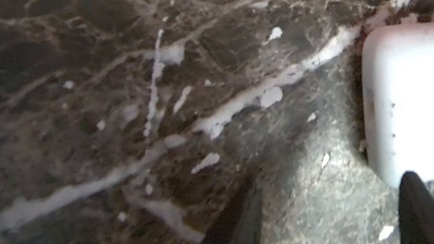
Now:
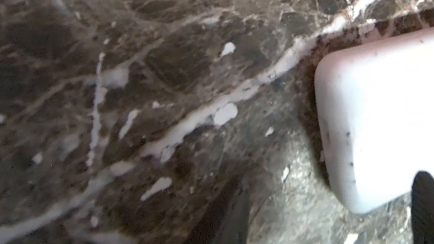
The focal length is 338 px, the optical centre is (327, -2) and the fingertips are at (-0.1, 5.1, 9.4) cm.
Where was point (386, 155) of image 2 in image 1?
[427, 145]
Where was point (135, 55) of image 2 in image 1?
[190, 33]
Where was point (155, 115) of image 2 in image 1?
[206, 93]
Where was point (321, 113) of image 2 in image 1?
[368, 85]
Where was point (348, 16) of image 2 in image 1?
[391, 8]
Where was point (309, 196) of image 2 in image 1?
[348, 184]
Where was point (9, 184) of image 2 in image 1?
[75, 147]
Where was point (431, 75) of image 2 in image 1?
out of view
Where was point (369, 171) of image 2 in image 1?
[408, 152]
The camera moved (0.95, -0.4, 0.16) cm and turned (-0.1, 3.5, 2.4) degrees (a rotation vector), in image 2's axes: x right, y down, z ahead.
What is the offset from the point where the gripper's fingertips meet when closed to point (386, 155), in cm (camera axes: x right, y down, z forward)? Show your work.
In image 1: (427, 145)
Lens distortion: small
Corrected for the turn = (427, 145) rotated by (0.1, -3.5, -2.4) degrees = (411, 138)
Parallax in x = 411 - 386 = 25 px
Pixels from centre = 411 - 327 = 84 px
Depth = (focal length · move right - pixels from centre · move ahead) / parallax = (338 · 0.95 - 84 · 0.16) / 25 = (321.1 - 13.44) / 25 = 307.66 / 25 = 12.3 cm
Right of the camera ≈ 2.2 cm
Down from the camera ≈ 5.4 cm
Offset = (right, down, depth) - fingertips = (2.2, 5.4, 12.3) - (-0.1, 5.1, 9.4) = (2.3, 0.3, 2.9) cm
Between the fingers? no
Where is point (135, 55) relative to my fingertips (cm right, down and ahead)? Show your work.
In image 1: (190, 33)
Lens distortion: small
Corrected for the turn = (190, 33) rotated by (0.1, -3.5, -2.4) degrees = (167, 40)
Parallax in x = 167 - 135 = 32 px
Pixels from centre = 167 - 327 = -160 px
Depth = (focal length · move right - pixels from centre · move ahead) / parallax = (338 · 0.95 - (-160) · 0.16) / 32 = (321.1 - (-25.6)) / 32 = 346.7 / 32 = 10.8 cm
Right of the camera = (x - centre x) · depth / focal length = (135 - 327) · 10.8 / 338 = -6.1 cm
Down from the camera = (y - centre y) · depth / focal length = (55 - (-2)) · 10.8 / 338 = 1.8 cm
Offset = (right, down, depth) - fingertips = (-6.1, 1.8, 10.8) - (-0.1, 5.1, 9.4) = (-6.0, -3.3, 1.4) cm
Between the fingers? no
